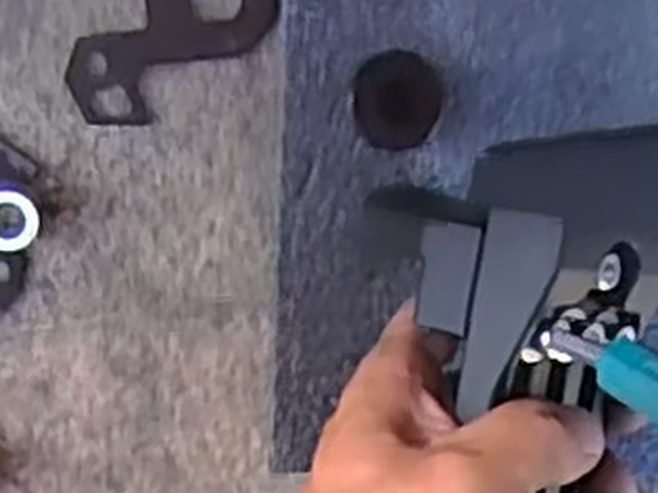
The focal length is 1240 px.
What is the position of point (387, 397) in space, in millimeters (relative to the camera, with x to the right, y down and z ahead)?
(17, 43, 355)

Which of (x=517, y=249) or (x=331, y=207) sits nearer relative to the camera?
(x=517, y=249)

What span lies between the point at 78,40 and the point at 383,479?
0.182 meters

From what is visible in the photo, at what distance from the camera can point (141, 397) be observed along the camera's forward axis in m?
0.425

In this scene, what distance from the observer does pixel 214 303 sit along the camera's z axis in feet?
1.405

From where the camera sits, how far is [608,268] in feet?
1.172

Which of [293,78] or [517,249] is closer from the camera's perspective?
[517,249]

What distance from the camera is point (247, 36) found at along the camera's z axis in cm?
41.9

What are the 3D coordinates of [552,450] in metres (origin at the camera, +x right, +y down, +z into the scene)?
(0.060, 0.054, 0.335)

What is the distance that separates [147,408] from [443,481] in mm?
137

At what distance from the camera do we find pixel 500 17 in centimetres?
43.0

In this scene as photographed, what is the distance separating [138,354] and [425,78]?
13.3 centimetres

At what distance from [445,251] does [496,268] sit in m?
0.018

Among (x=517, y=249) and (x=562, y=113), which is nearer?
(x=517, y=249)

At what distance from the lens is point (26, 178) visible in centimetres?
41.2

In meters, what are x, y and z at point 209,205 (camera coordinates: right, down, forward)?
(-0.041, -0.014, 0.425)

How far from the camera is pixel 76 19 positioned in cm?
41.3

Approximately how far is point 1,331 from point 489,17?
0.196 meters

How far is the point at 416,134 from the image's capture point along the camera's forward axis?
397 millimetres

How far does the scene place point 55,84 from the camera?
41.4 centimetres
